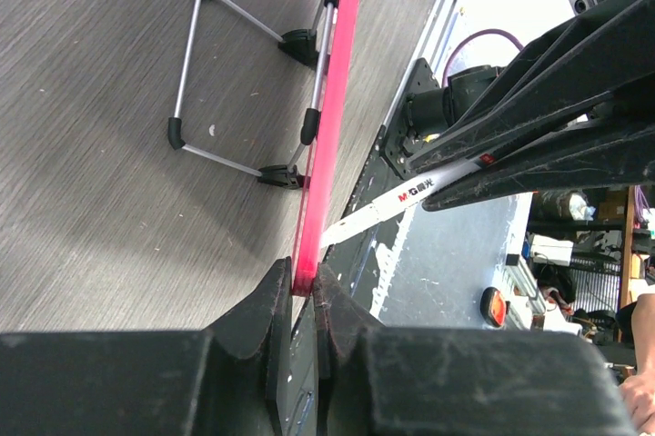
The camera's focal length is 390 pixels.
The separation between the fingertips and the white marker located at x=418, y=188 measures 2.2 inches.
